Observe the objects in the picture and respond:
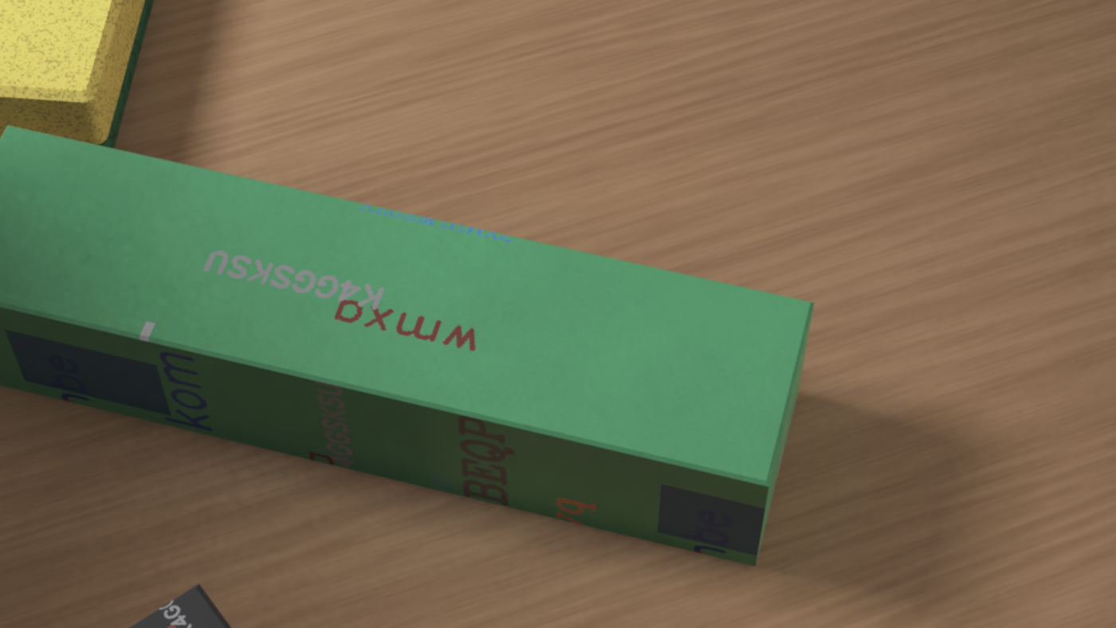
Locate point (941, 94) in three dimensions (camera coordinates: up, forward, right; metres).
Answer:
(0.058, 0.547, 0.101)

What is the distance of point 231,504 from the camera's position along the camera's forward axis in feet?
1.569

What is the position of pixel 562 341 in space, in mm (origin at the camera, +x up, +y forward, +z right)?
(-6, 458, 1)

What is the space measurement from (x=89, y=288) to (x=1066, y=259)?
237 mm

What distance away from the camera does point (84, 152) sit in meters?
0.488

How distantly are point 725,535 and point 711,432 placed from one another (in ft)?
0.094

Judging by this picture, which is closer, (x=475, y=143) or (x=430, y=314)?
(x=430, y=314)

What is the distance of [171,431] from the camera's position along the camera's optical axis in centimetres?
48.9

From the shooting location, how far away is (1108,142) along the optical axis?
538 millimetres

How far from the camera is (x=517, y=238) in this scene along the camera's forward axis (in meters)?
0.474

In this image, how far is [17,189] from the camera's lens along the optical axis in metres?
0.482

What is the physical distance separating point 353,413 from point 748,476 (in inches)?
3.49

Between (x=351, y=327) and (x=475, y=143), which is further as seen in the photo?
(x=475, y=143)

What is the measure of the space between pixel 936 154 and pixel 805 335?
0.099 metres

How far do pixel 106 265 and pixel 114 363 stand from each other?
0.022 metres

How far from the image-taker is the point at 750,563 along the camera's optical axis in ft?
1.535

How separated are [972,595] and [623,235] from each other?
0.126 meters

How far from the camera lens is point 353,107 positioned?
54.5cm

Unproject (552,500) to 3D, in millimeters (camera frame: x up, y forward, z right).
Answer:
(-42, 469, -1)

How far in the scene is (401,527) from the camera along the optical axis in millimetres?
475
